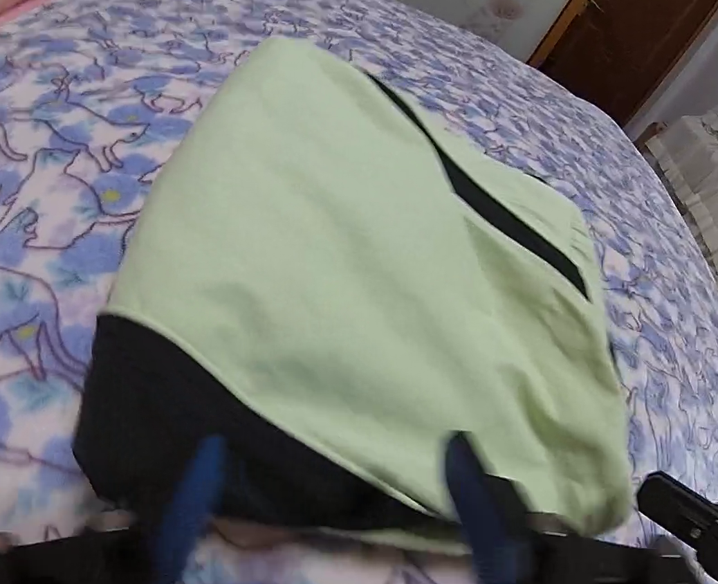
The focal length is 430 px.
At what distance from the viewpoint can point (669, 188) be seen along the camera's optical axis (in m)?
1.35

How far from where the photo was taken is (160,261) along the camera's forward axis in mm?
129

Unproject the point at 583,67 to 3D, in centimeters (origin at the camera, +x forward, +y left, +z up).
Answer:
(209.6, -138.9, 139.9)

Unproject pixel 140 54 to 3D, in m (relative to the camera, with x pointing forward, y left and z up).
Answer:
(0.401, 0.248, 0.290)

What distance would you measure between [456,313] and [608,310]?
335 mm

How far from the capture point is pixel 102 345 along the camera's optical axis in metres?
0.11

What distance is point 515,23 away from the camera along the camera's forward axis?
1.50 metres

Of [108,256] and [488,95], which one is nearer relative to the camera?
[108,256]

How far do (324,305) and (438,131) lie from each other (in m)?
0.23

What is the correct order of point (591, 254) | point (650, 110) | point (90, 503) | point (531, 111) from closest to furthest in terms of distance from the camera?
point (90, 503) < point (591, 254) < point (531, 111) < point (650, 110)

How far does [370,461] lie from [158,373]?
0.08 metres

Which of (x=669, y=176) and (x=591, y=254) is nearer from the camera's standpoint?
(x=591, y=254)

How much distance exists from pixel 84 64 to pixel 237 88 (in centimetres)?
30.0

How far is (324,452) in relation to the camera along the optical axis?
0.13 meters

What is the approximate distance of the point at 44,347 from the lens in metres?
0.19

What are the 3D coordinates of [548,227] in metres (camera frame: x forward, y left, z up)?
(0.281, -0.135, 0.048)

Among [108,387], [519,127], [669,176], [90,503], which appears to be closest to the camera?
[108,387]

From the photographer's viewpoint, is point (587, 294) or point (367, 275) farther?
point (587, 294)

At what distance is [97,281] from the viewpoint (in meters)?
0.23

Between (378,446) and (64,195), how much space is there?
279mm

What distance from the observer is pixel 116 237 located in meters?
0.25

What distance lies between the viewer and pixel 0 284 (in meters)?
0.20

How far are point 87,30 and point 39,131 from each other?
0.25 meters
